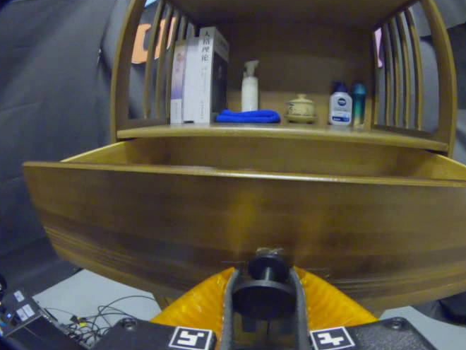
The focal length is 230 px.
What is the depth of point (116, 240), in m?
0.150
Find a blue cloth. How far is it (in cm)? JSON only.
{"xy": [256, 117], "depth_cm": 48.1}
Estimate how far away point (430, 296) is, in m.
0.162
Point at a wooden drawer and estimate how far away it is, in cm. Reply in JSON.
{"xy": [397, 223], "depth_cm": 13.8}
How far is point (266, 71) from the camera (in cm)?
57.7
